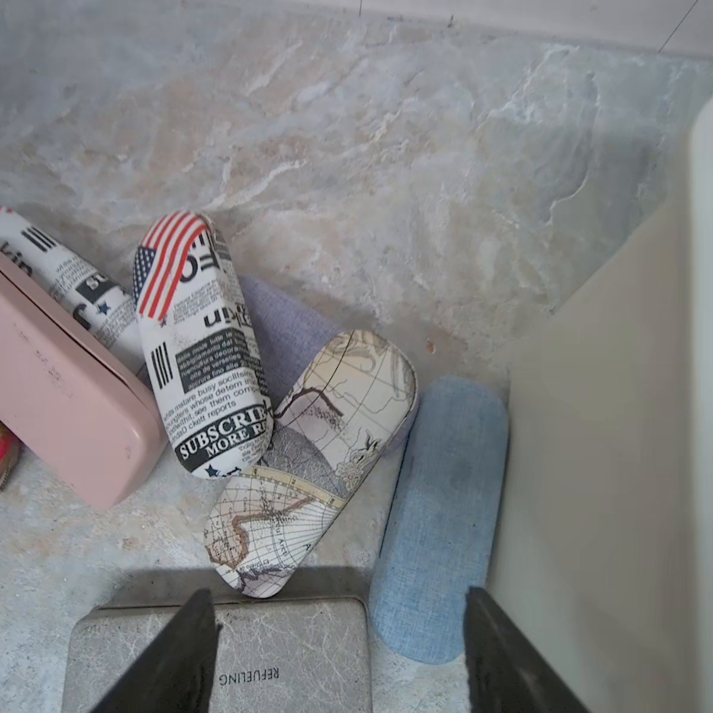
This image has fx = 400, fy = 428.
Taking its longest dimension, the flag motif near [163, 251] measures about 6.5 centimeters.
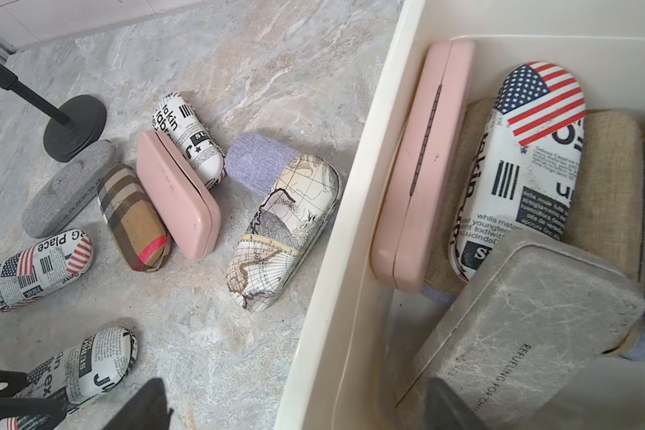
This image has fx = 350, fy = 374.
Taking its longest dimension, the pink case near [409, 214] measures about 16.2 centimeters.
